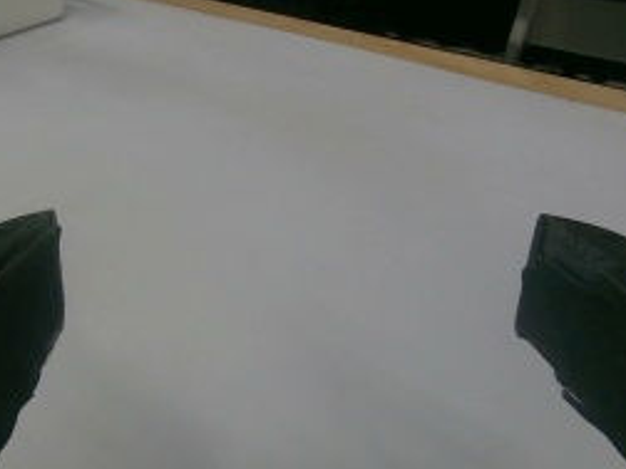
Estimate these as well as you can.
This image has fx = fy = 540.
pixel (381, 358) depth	8.1 inches
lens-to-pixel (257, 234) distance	10.0 inches
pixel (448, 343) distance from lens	8.4 inches
